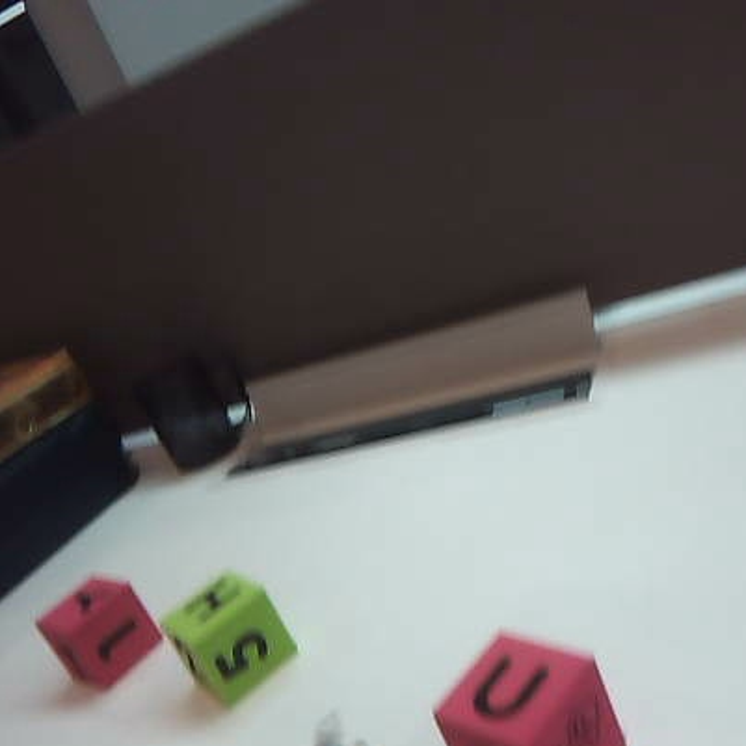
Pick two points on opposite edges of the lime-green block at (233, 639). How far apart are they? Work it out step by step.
Actual size ≈ 6.6 cm
Endpoints: (199, 591), (262, 679)
Size in the image = √((262 - 199)² + (679 - 591)²) = 108 px
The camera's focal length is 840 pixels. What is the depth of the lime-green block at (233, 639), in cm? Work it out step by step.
Distance from the camera = focal length × actual size / size in the image = 840 × 6.6 / 108 = 51.3 cm
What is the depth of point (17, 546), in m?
0.793
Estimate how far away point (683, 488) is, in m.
0.518
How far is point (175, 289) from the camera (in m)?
0.872
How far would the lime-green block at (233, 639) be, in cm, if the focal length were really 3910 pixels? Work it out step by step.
Distance from the camera = focal length × actual size / size in the image = 3910 × 6.6 / 108 = 238.9 cm
